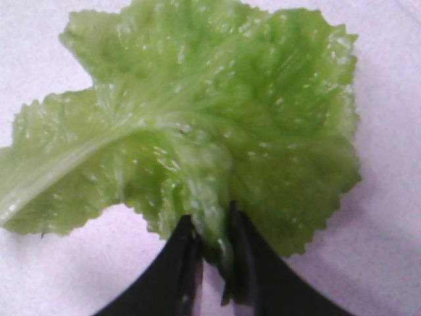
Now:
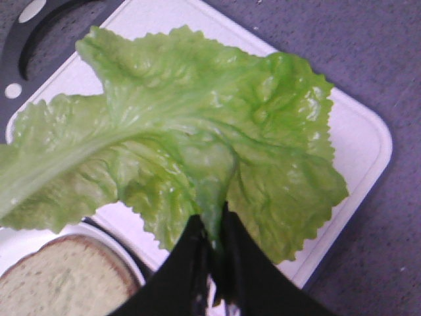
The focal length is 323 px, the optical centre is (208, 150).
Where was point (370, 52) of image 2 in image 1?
out of view
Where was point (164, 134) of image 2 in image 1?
moved
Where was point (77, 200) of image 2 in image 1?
moved
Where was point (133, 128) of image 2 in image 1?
moved
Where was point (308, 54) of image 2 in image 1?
out of view
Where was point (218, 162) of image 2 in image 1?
moved
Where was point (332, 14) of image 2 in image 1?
out of view
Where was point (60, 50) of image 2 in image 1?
out of view
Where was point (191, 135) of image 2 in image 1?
moved
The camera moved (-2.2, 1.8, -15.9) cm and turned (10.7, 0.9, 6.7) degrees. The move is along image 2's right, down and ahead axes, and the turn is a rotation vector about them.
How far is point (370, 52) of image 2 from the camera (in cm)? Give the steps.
Match in image 1: out of view, so can't triangulate
Depth ~ 32.7 cm
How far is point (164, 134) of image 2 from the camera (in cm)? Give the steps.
Match in image 1: it moved, so can't triangulate
Depth ~ 12.5 cm
